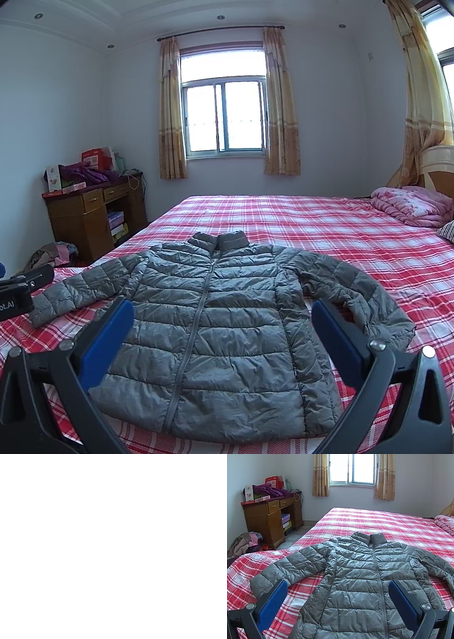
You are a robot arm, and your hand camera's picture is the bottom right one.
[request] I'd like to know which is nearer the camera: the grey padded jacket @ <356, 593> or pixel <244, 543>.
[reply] The grey padded jacket @ <356, 593>
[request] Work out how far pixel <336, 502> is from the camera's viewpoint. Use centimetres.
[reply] Around 229.3 cm
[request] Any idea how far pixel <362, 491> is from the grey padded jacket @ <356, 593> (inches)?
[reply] Around 86.0 in
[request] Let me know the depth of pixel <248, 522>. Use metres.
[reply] Around 1.485 m
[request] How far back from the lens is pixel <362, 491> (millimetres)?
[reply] Around 2142 mm
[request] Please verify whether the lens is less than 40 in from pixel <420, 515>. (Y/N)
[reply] N
